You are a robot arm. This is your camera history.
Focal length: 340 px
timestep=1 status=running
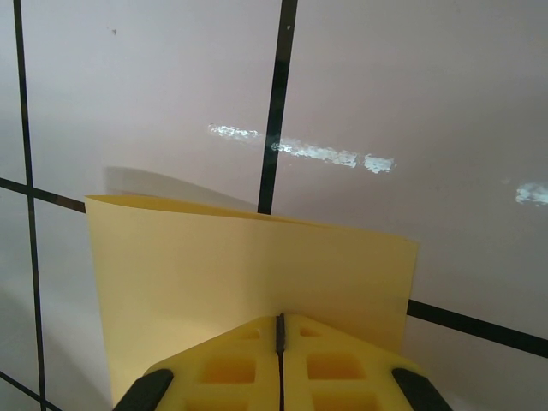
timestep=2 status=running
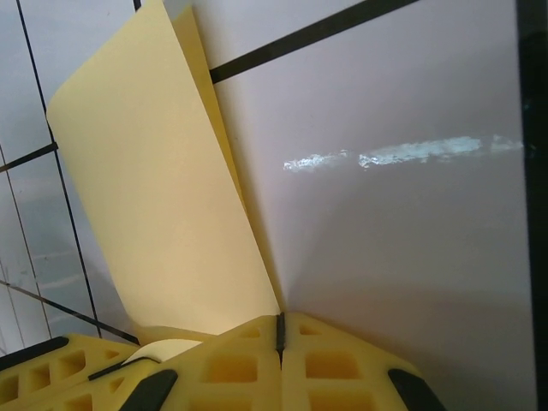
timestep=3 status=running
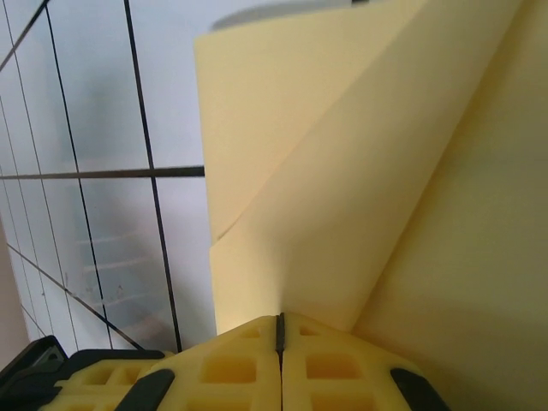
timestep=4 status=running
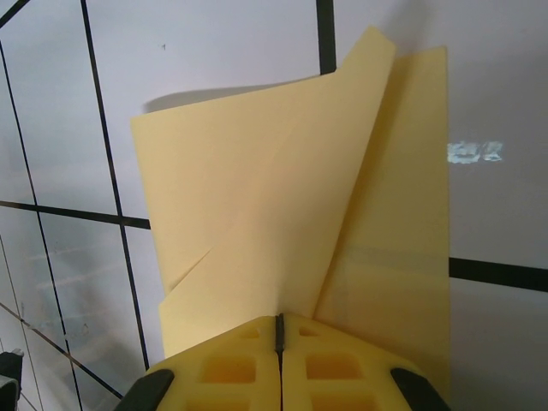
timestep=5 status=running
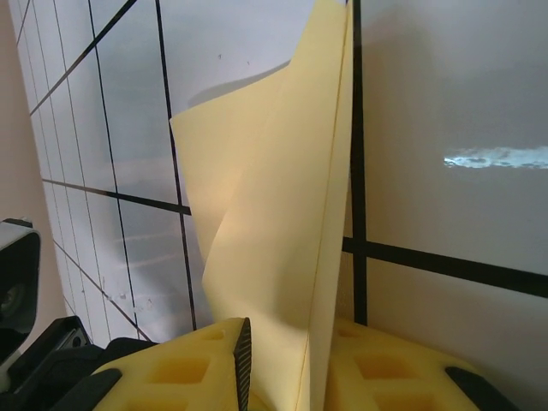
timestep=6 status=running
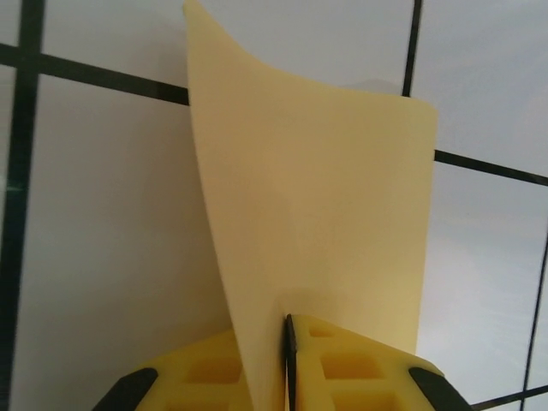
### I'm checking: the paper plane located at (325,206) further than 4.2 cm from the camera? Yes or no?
yes

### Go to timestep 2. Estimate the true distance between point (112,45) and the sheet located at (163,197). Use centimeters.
Around 4.9 cm, point to point.

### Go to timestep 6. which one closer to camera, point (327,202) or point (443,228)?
The nearer one is point (327,202).

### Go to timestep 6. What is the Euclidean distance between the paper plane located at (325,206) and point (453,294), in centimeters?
The distance is about 7.0 cm.

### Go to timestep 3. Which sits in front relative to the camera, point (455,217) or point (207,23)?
It looks like point (455,217) is nearer.

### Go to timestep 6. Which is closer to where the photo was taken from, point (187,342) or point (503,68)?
Pretty sure it's point (187,342).

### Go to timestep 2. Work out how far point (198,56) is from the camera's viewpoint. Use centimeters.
9.0 cm from the camera.

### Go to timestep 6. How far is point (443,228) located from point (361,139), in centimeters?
~4.9 cm

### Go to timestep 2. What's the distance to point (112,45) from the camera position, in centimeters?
About 10.3 cm.

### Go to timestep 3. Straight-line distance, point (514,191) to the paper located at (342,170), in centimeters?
My estimate is 3.1 cm.

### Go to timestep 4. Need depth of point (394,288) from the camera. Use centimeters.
7.2 cm from the camera.

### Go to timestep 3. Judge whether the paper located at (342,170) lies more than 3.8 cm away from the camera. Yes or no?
yes

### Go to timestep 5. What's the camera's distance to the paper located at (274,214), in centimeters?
It's 9.1 cm away.

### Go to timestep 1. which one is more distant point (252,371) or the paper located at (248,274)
My answer is the paper located at (248,274).

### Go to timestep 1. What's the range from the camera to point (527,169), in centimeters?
Depth: 6.5 cm.

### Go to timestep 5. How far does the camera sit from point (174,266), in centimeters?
Estimated at 17.6 cm.

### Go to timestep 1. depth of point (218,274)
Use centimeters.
Its depth is about 9.5 cm.

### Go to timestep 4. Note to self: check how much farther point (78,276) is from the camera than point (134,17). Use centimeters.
7.6 cm more distance.

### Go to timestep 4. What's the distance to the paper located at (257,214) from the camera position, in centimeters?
Its depth is about 8.9 cm.

